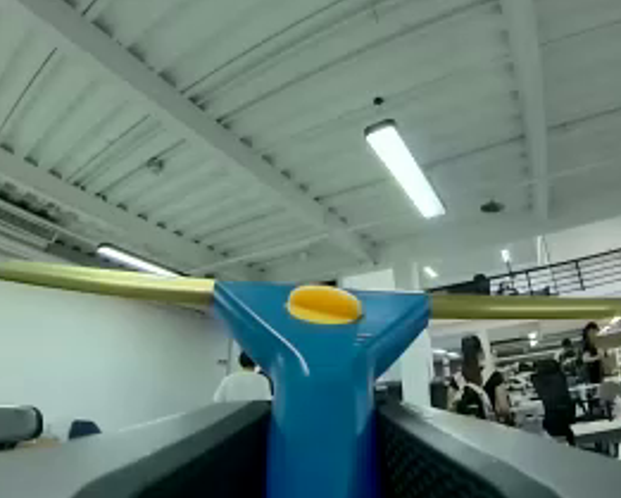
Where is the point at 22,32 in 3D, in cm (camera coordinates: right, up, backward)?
(-166.0, 120.5, -154.5)

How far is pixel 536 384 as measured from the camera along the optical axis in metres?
3.24

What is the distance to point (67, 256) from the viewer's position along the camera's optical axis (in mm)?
4157

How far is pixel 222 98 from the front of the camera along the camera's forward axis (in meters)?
2.11

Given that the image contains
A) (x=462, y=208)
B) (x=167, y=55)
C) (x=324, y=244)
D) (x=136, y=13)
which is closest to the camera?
(x=136, y=13)

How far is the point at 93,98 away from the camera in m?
2.09

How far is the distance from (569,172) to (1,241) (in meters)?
5.72

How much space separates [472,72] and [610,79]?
0.98 meters

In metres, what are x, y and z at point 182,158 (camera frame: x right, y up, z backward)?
(-1.020, 0.708, -2.715)

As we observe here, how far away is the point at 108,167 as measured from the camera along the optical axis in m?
2.81

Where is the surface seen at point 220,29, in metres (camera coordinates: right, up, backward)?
(-0.481, 1.130, -1.661)

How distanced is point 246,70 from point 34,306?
3964mm

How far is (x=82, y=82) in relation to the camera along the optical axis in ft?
6.39

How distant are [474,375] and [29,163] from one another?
4.11 meters

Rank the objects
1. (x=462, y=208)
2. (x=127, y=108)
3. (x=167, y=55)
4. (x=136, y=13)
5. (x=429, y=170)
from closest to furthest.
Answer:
(x=136, y=13)
(x=167, y=55)
(x=127, y=108)
(x=429, y=170)
(x=462, y=208)

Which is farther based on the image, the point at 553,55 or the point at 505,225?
the point at 505,225

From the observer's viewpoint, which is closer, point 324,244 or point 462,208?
point 462,208

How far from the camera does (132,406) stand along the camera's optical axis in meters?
4.55

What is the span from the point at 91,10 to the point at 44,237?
297.1 cm

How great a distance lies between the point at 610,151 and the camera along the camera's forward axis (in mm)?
2378

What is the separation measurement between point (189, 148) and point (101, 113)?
26.90 inches

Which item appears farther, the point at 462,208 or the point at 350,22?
the point at 462,208

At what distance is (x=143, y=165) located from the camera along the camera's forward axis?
2794mm
